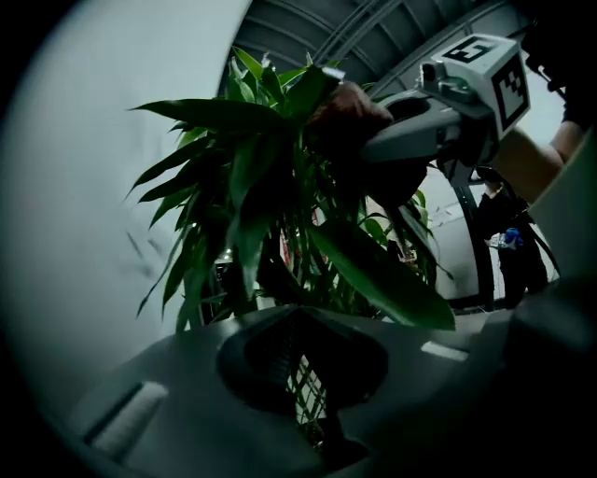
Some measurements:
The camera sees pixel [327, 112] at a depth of 8.2 cm.
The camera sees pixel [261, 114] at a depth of 14.4 cm.
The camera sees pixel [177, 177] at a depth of 16.7 cm.
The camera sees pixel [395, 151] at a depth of 9.7 cm.
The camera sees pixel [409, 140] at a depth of 8.3 cm.
